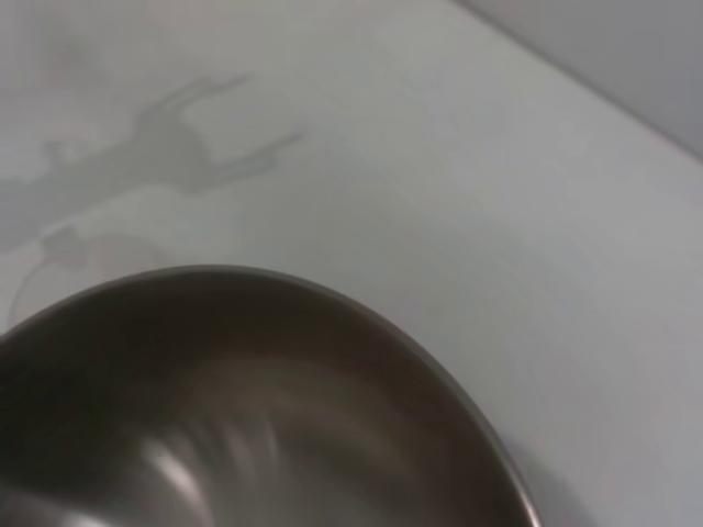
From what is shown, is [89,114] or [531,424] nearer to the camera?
[531,424]

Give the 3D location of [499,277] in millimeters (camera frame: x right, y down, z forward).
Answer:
(71, 6, 337)

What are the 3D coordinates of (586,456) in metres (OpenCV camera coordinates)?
(0.095, 0.080, 0.281)

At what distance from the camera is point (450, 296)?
33.0 cm

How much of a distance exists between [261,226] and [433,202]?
0.094 m

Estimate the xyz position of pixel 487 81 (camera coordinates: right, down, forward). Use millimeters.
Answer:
(80, -114, 416)

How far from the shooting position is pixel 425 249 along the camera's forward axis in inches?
13.67

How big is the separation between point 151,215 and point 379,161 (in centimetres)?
13.1

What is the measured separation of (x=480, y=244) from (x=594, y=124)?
0.111 meters

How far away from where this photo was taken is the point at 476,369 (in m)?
0.306

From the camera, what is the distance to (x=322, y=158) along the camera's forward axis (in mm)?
385

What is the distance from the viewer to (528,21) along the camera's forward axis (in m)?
0.410

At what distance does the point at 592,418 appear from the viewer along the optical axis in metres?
0.291

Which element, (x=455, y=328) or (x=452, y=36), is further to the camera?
(x=452, y=36)

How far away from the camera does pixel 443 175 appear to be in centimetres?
37.5

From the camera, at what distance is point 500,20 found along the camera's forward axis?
425 mm

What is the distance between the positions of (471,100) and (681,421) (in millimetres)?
216

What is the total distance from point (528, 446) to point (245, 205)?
0.192 meters

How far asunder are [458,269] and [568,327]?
6.0 cm

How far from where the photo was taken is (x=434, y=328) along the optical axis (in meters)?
0.319
